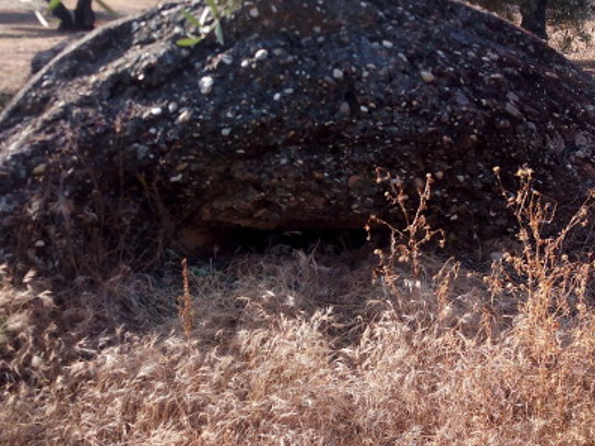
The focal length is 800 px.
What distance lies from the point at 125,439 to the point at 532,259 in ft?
6.87

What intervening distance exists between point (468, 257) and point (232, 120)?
1478 mm

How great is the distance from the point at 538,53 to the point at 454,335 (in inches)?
90.8

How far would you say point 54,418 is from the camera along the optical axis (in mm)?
3376

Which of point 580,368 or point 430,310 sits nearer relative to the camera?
point 580,368

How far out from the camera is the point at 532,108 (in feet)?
15.2

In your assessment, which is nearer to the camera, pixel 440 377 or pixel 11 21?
pixel 440 377

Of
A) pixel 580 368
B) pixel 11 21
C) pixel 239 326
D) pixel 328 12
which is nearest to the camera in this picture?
pixel 580 368

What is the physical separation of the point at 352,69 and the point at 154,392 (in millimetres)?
2101

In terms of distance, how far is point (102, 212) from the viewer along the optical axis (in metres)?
4.36

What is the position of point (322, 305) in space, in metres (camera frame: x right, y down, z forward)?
(0.12, 0.42, 4.01)

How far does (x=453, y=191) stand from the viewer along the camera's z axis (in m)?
4.35

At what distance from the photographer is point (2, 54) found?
14.7 metres

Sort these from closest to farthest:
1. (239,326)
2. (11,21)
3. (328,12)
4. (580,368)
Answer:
(580,368), (239,326), (328,12), (11,21)

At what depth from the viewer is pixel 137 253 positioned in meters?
4.42

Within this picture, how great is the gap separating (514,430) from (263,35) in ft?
8.52

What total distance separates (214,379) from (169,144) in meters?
1.52

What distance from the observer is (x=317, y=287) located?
4.14 meters

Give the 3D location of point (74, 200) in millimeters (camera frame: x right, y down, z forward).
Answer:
(-1210, -121, 4339)

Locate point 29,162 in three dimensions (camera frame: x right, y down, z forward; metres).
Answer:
(-1.48, -0.33, 4.43)

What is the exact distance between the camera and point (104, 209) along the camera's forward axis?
438cm

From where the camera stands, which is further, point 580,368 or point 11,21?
point 11,21

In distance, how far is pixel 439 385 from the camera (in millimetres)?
3306
